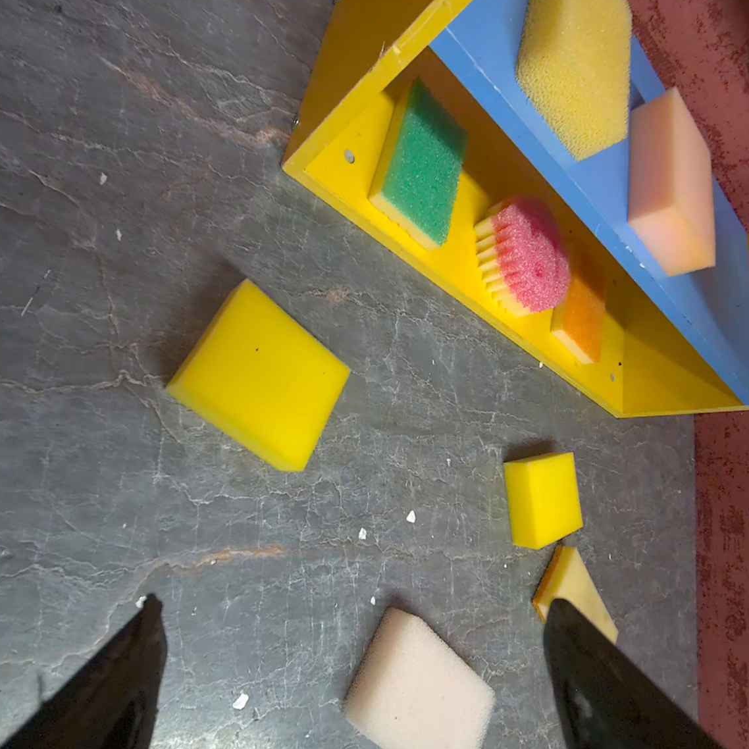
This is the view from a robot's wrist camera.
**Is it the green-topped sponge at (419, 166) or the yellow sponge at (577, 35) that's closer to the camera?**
yellow sponge

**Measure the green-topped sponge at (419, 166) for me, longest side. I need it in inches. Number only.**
4.5

